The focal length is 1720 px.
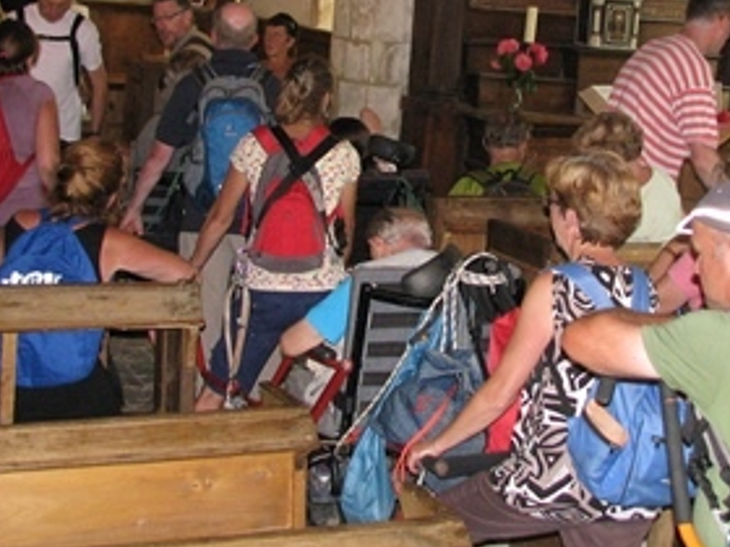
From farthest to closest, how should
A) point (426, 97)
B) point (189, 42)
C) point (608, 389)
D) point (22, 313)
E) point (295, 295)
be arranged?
point (426, 97) > point (189, 42) > point (295, 295) > point (22, 313) > point (608, 389)

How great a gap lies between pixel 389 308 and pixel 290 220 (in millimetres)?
781

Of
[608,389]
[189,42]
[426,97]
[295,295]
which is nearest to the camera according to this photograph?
[608,389]

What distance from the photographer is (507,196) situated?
22.8 ft

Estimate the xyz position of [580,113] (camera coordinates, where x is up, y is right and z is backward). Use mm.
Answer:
(1040, 1397, -11064)

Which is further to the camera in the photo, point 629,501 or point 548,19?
point 548,19

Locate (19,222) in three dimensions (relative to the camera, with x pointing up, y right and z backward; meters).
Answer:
(0.15, -1.03, -5.18)

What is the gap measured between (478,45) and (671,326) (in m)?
8.35

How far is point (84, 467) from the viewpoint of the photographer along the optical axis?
409cm

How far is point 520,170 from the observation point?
758 cm

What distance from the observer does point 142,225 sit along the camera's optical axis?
22.8ft

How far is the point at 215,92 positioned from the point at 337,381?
5.33ft

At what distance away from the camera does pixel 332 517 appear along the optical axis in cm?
539

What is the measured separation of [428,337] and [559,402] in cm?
49

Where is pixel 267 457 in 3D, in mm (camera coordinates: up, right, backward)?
(-446, -237, -4255)

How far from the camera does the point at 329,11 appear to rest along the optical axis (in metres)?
14.8

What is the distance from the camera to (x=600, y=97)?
7873 mm

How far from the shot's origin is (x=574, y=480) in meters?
3.86

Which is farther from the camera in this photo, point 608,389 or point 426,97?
point 426,97

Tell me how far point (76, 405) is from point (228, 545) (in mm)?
1831

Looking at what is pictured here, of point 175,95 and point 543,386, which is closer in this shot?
point 543,386

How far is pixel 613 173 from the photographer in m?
3.87

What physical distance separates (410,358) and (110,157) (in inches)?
46.5
